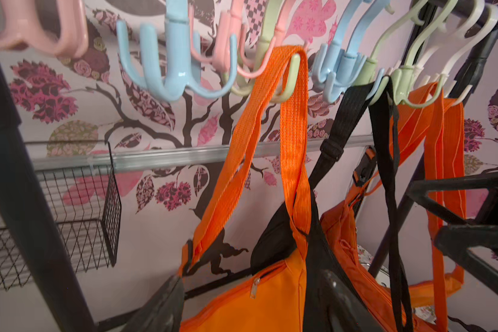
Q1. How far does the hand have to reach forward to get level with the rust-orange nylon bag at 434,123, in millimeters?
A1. 240 mm

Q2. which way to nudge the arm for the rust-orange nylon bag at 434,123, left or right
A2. right

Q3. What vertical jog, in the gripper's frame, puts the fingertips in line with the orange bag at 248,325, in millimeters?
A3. 275 mm down

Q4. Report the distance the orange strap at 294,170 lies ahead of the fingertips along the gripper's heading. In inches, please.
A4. 5.6 in

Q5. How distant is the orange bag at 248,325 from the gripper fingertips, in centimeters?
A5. 30.3 cm

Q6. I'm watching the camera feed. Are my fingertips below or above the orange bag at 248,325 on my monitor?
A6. above

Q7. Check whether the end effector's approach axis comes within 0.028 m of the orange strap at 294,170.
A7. no

